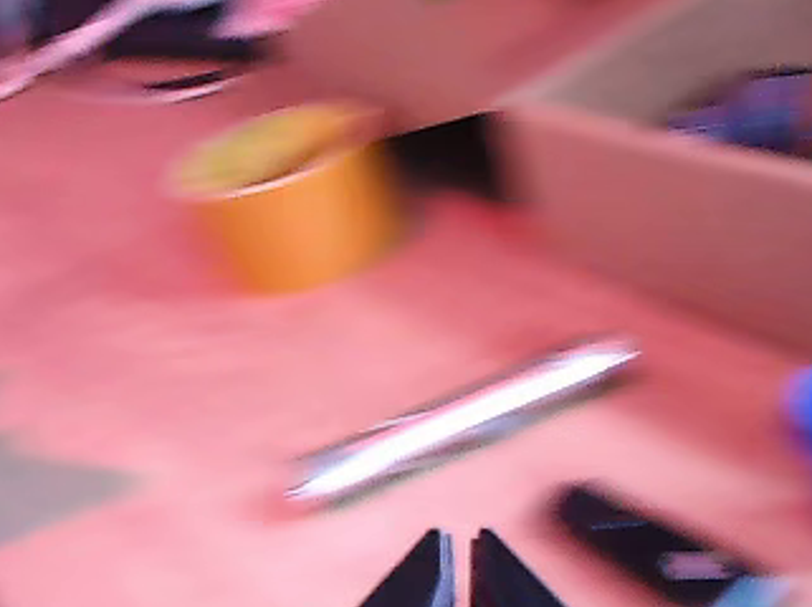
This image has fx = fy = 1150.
**Question:** What's the actual width across the yellow tape roll?
A: 14.6 centimeters
B: 8.3 centimeters
C: 25.8 centimeters
**Answer:** B

**Question:** What depth does the camera see the yellow tape roll at?
A: 31.5 centimeters
B: 45.5 centimeters
**Answer:** B

